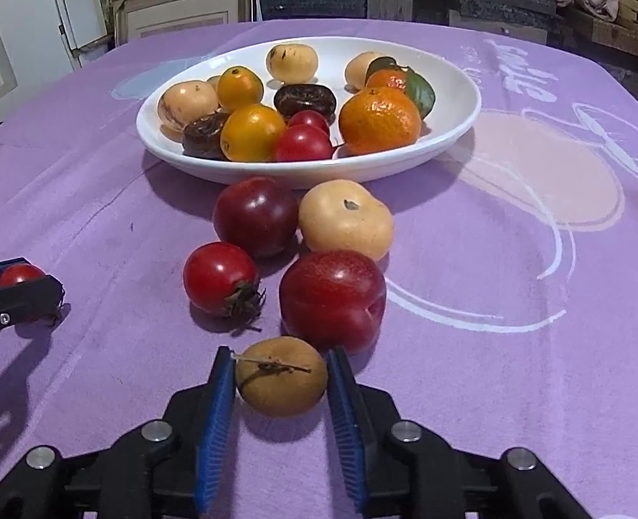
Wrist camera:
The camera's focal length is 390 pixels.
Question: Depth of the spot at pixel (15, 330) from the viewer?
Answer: 16.0 centimeters

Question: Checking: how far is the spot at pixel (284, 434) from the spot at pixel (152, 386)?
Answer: 5.9 centimeters

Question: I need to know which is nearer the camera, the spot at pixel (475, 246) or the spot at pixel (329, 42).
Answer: the spot at pixel (475, 246)

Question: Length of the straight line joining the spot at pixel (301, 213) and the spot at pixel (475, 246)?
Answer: 9.2 centimeters

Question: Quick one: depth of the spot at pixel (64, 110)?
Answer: 39.9 centimeters

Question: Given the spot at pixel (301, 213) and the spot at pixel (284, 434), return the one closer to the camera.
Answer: the spot at pixel (284, 434)

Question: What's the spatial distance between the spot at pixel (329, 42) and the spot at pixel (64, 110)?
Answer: 34.9 centimeters

